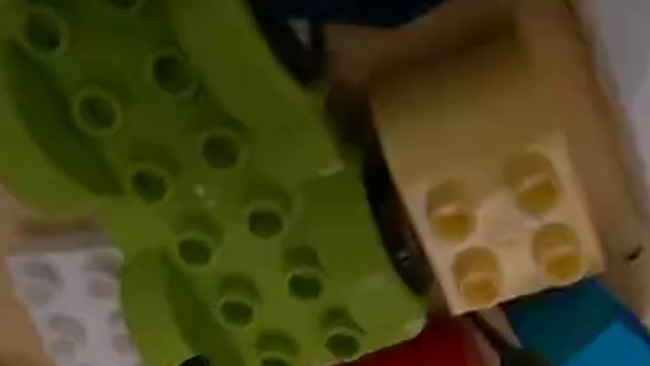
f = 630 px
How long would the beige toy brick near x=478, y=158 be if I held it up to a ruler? 4.8 centimetres.
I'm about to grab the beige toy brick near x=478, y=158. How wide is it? 3.1 centimetres.
